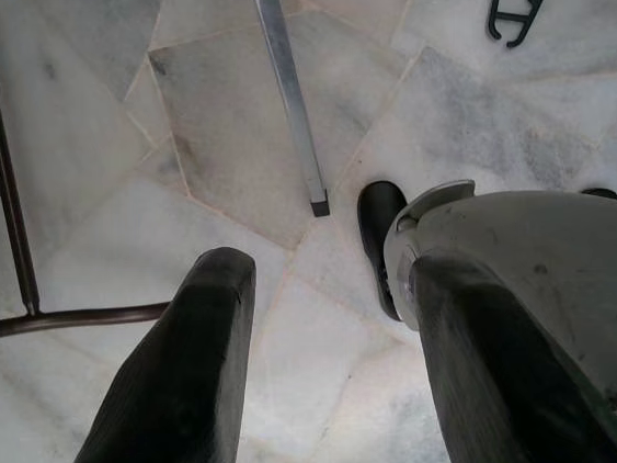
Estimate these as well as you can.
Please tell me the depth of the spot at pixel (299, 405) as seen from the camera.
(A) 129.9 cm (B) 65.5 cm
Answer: (B)
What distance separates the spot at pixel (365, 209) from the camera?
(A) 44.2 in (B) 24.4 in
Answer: (B)
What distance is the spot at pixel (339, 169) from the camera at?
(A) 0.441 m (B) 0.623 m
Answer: (B)
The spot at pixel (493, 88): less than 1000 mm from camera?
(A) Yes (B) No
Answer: (A)
